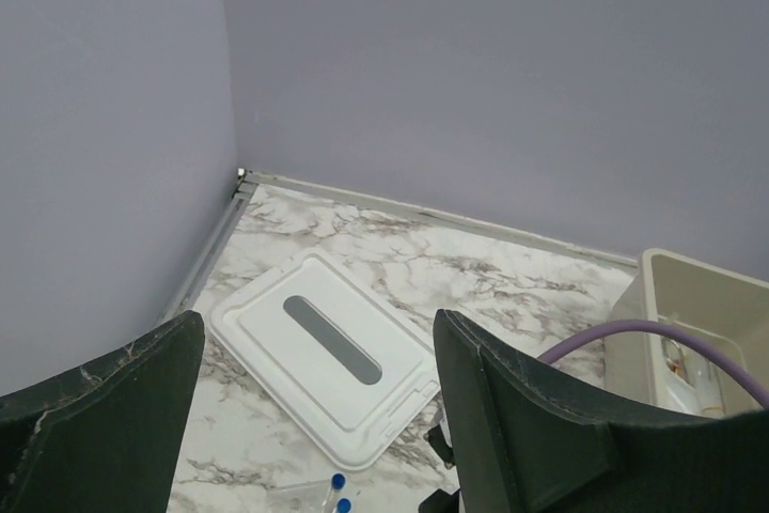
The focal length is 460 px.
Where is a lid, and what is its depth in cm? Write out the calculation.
Location: (328, 346)
Opposite edges: (259, 277), (406, 424)
Size in pixels = sqrt((406 - 259)^2 + (424 - 277)^2) = 208 px
Real size ≈ 28.7 cm
Distance = focal length * real size / size in pixels = 460 * 28.7 / 208 = 63.5 cm
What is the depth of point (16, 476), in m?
0.061
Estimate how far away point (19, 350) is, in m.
0.404
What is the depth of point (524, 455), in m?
0.080
